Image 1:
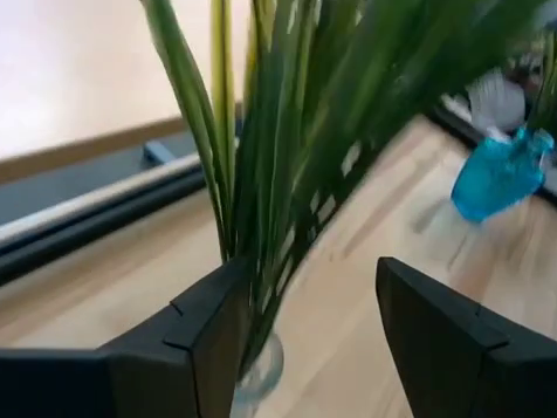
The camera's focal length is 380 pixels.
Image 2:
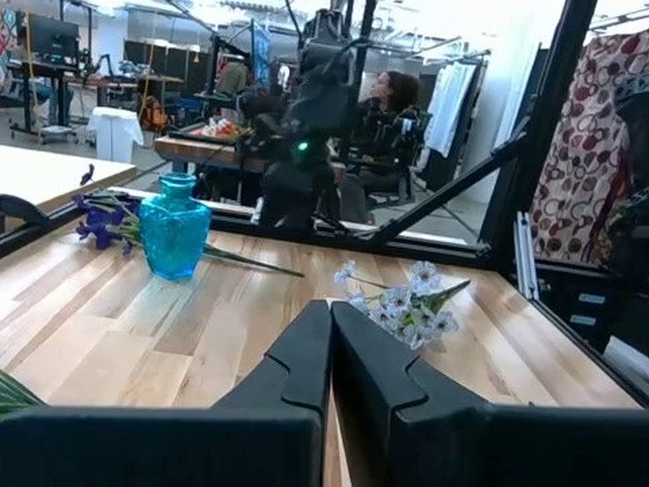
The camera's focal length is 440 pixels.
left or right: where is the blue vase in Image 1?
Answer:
right
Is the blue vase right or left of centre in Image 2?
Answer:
left
